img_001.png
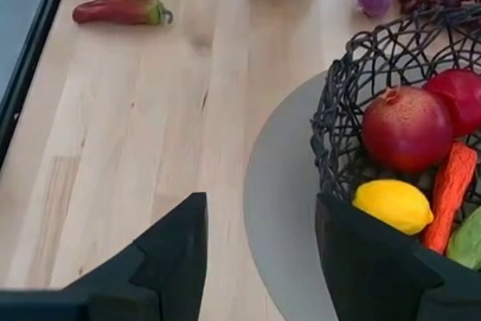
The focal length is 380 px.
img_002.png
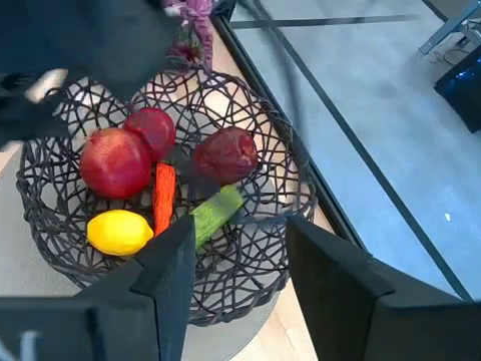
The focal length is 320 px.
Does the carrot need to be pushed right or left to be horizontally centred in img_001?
left
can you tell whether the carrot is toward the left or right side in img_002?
left
